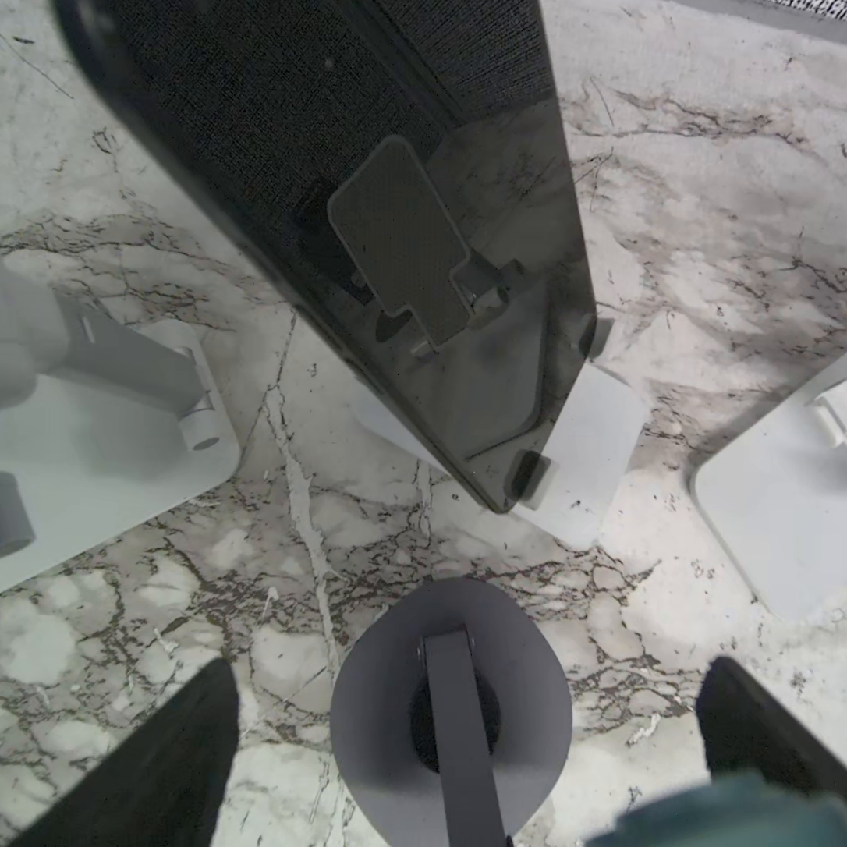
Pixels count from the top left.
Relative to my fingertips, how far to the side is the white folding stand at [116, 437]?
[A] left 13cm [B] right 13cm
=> A
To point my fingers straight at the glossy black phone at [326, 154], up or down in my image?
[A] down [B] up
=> B
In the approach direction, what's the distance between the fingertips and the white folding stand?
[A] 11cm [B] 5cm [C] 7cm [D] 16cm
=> A
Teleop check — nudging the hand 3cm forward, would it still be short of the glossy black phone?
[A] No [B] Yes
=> A
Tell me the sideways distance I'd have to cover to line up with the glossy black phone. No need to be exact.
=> left 2cm
